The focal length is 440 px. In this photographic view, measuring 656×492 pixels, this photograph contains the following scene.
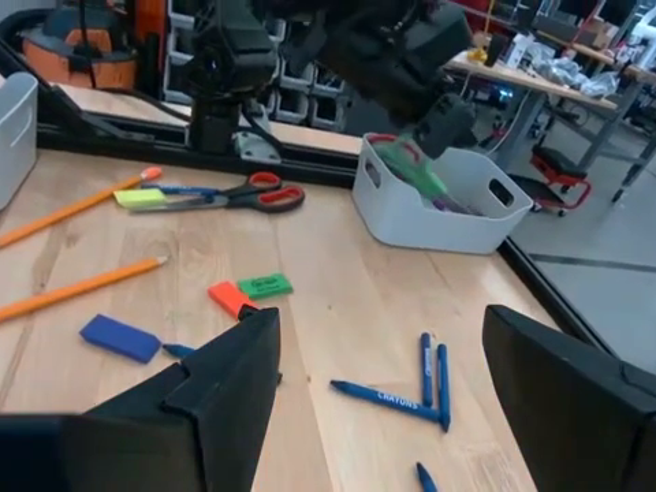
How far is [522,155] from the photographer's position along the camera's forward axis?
338.7cm

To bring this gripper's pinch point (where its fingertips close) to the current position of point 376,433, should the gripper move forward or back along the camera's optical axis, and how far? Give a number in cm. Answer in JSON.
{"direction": "forward", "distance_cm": 20.3}

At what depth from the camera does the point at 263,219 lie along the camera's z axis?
485 millimetres

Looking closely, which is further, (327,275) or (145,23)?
(145,23)

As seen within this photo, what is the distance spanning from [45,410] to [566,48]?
3829mm

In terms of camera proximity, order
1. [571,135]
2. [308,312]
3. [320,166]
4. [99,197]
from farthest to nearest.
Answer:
[571,135] > [320,166] > [99,197] > [308,312]

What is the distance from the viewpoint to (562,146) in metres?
3.57

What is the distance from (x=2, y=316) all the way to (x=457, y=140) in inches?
15.11

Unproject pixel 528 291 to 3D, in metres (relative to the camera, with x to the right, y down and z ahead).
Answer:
(0.237, 0.054, 0.514)

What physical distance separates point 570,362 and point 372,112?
2113mm

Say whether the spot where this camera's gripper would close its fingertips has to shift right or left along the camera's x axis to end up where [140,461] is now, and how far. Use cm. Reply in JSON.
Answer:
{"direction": "left", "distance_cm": 3.3}

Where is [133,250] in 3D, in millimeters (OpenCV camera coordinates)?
(-171, 4, 392)

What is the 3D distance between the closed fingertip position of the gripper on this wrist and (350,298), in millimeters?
313

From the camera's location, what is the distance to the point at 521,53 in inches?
103.44

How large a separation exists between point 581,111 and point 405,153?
3.75 metres

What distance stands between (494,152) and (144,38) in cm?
240.2

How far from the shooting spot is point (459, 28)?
1.329 ft

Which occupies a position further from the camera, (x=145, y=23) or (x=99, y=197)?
(x=145, y=23)

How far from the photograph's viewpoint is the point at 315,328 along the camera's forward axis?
37.6 cm

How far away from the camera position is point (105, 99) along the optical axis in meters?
0.60

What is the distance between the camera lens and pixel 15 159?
15.25 inches

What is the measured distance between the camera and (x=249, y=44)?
1.516 feet

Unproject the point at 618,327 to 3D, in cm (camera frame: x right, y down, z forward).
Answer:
(141.1, 39.5, 208.8)

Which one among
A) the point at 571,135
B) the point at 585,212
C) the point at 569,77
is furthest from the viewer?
the point at 571,135

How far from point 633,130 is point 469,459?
470.1 centimetres

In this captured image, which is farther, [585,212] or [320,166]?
[585,212]

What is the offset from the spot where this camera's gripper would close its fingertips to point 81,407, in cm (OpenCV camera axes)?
(-16.4, 8.0, 16.2)
